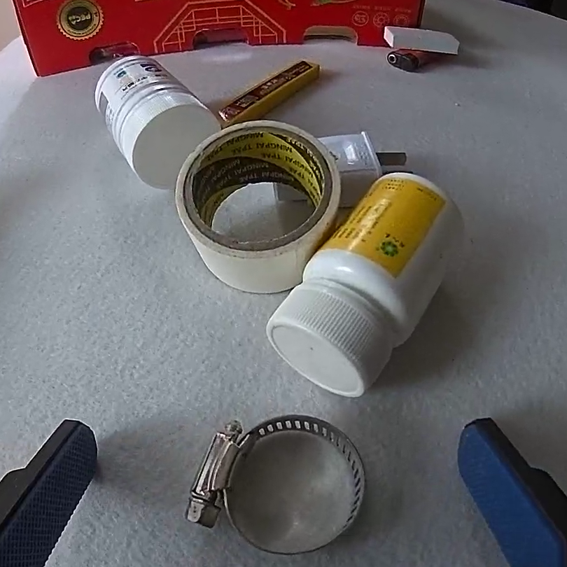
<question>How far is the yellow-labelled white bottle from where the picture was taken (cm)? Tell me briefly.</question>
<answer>The camera is separated from the yellow-labelled white bottle by 10.2 cm.</answer>
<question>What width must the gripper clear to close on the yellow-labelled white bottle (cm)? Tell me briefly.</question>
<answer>Measured across, the yellow-labelled white bottle comes to 3.2 cm.</answer>
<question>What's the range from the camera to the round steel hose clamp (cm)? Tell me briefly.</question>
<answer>In camera coordinates, the round steel hose clamp has a depth of 10.4 cm.</answer>
